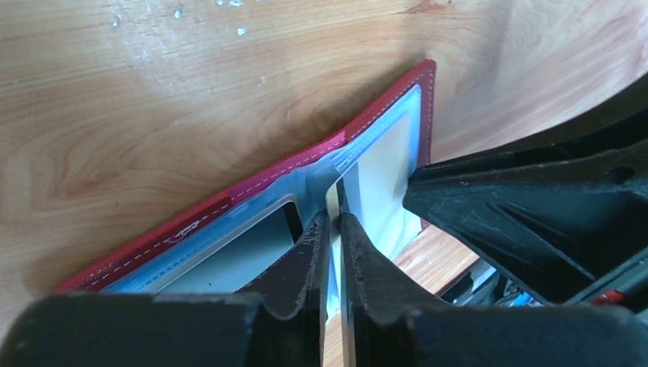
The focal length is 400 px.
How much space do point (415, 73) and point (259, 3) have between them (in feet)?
0.24

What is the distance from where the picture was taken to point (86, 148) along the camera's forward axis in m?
0.10

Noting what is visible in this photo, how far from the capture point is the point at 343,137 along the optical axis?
142mm

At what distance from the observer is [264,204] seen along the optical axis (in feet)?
0.43

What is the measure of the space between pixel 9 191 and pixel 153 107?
1.46 inches

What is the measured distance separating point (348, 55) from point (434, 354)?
0.407 feet

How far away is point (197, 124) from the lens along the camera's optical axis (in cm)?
11.6

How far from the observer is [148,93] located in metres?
0.10

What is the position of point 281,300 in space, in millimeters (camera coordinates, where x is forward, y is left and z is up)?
(74, 8, -21)

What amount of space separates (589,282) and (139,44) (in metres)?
0.17

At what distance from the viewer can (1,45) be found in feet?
0.27

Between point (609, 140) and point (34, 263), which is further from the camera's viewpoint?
point (609, 140)

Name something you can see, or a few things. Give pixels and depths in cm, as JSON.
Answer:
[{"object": "thin tan card", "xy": [343, 191], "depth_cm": 15.0}]

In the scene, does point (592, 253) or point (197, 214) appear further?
point (592, 253)

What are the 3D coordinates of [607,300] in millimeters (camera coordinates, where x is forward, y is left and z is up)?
(155, -113, -47)

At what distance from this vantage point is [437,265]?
27.0cm

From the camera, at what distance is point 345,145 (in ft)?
0.47
